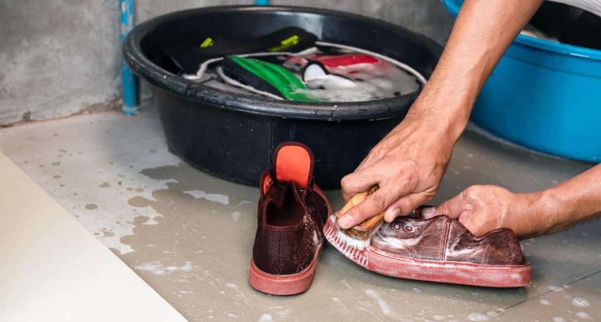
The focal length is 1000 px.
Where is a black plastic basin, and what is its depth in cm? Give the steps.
Pixel: (267, 120)
Endpoints: (134, 72), (416, 93)
Apparent size = √((416 - 134)² + (93 - 72)²) = 283 px
Physical size ≈ 44.5 cm
Distance from the camera = focal length · physical size / apparent size = 1000 · 44.5 / 283 = 157.2 cm
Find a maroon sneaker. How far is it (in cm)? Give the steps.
Pixel: (438, 251)
Endpoints: (327, 239), (529, 264)
Apparent size = √((529 - 327)² + (264 - 239)²) = 204 px
Physical size ≈ 27.9 cm
Distance from the camera = focal length · physical size / apparent size = 1000 · 27.9 / 204 = 136.8 cm
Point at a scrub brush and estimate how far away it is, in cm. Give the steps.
Pixel: (353, 234)
Endpoints: (345, 255), (372, 186)
Apparent size = √((372 - 345)² + (255 - 186)²) = 74 px
Physical size ≈ 10.3 cm
Distance from the camera = focal length · physical size / apparent size = 1000 · 10.3 / 74 = 139.2 cm
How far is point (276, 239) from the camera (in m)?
1.321
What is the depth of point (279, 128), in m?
1.515
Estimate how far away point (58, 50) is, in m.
1.737
